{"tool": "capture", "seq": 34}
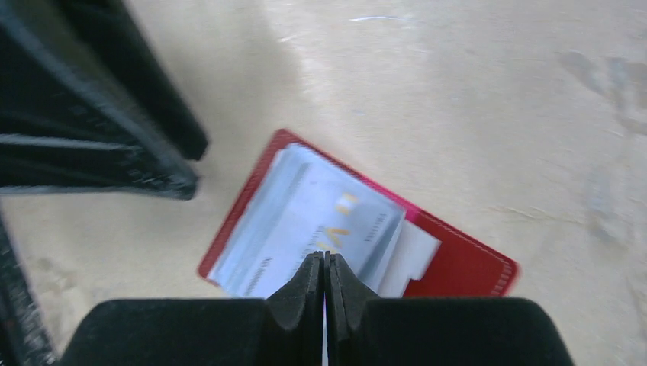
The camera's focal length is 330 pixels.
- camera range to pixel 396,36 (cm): 19.9
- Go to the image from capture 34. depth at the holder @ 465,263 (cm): 20.2
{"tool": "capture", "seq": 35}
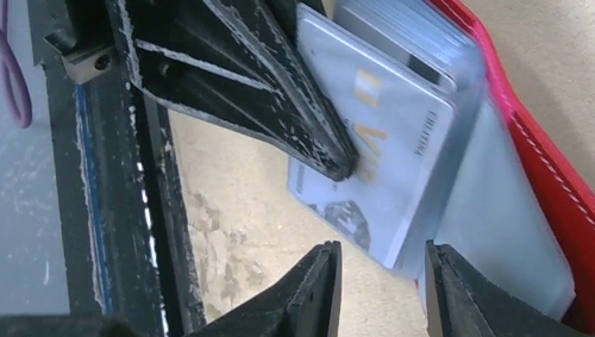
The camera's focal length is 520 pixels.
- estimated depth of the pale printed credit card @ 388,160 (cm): 16.1
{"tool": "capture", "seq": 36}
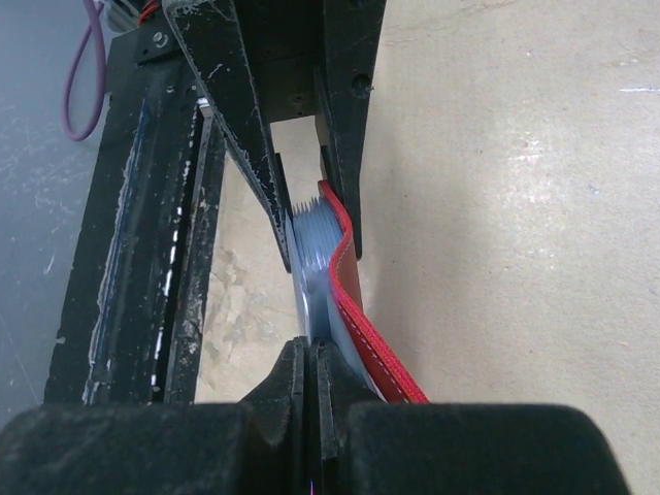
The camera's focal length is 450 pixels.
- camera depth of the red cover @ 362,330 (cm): 11.9
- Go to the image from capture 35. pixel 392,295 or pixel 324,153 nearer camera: pixel 324,153
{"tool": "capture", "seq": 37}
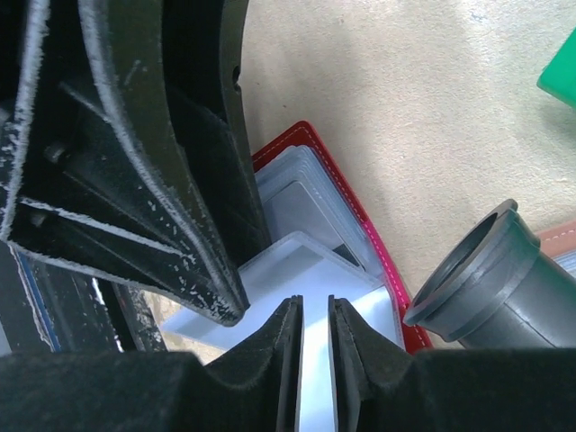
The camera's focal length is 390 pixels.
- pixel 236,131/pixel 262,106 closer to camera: pixel 236,131
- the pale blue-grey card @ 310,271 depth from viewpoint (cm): 16.9
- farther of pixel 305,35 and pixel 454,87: pixel 305,35
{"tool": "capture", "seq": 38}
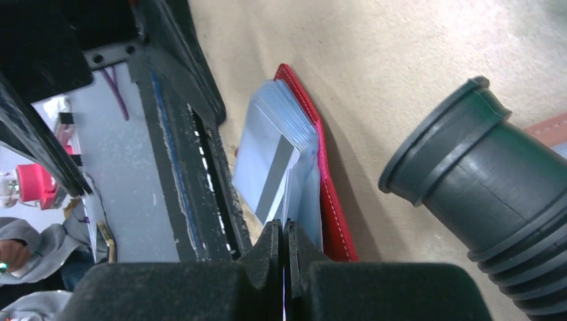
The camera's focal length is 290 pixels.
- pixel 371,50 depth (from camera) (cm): 17.4
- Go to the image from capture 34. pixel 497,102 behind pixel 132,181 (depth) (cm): 6.4
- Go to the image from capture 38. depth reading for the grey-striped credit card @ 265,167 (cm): 19.4
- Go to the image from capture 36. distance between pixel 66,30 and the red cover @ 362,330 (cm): 55.6
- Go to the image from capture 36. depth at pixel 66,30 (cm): 49.7
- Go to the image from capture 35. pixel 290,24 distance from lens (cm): 16.0
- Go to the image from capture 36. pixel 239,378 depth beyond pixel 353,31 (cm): 12.9
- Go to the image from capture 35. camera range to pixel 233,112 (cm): 18.6
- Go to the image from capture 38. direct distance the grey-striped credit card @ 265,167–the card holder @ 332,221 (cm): 6.3
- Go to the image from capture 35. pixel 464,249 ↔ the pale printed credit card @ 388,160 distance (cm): 3.6
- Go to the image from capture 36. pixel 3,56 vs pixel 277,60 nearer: pixel 277,60
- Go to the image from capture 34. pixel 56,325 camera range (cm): 21.5
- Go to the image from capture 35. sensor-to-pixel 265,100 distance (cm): 17.3
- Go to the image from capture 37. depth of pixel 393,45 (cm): 17.4
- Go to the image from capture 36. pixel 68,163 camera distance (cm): 41.9
